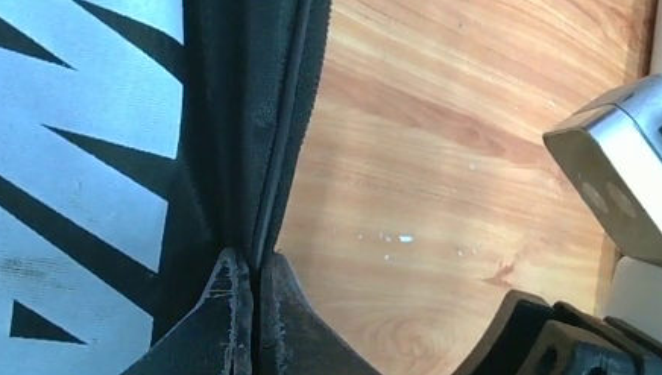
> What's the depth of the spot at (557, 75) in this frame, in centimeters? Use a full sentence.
The photo places the spot at (557, 75) at a depth of 36.0 cm.
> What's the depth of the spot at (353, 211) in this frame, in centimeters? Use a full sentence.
The photo places the spot at (353, 211) at a depth of 26.4 cm.
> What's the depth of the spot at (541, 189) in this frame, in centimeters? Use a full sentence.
The photo places the spot at (541, 189) at a depth of 35.4 cm.
